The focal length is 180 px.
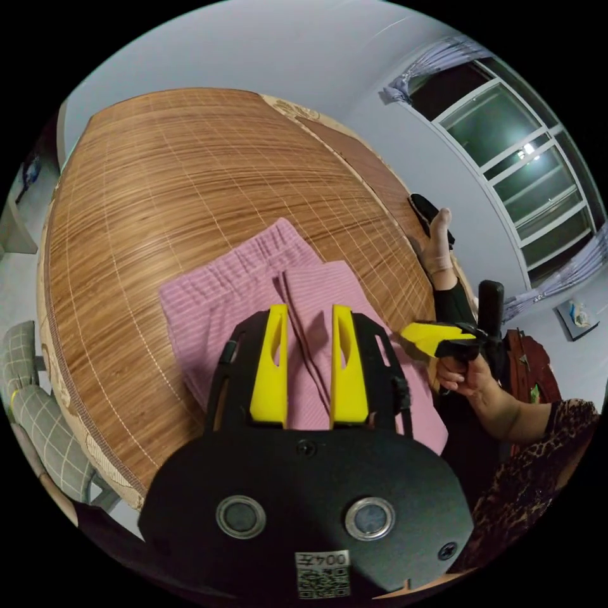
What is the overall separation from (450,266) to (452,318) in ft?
0.67

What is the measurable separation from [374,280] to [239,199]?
0.30 m

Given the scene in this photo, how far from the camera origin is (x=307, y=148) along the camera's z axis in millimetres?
444

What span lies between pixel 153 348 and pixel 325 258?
286 mm

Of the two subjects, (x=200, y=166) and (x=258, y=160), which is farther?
(x=258, y=160)

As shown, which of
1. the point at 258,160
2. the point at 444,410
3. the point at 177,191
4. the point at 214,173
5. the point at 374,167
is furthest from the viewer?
the point at 374,167

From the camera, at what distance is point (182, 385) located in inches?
5.74

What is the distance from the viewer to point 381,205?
54.6 cm

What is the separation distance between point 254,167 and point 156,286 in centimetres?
30.7

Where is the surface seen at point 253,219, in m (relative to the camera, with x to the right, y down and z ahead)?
(-0.084, -0.141, 0.255)

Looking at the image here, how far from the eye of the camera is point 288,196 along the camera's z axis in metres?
0.31

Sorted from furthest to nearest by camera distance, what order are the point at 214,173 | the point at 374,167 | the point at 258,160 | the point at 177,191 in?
the point at 374,167, the point at 258,160, the point at 214,173, the point at 177,191

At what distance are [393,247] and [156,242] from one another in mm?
547

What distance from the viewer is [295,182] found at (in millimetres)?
342

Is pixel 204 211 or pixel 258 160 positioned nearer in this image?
pixel 204 211

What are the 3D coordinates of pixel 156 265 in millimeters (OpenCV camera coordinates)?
(-176, -52, 163)

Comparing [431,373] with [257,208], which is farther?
[431,373]

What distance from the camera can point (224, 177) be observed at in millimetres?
250

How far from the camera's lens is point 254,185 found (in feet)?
0.91

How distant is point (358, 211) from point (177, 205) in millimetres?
427

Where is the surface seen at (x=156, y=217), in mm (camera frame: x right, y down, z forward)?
(-204, -124, 172)

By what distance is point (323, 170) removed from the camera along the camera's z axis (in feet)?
1.40

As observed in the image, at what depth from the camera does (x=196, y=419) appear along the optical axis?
0.14 meters
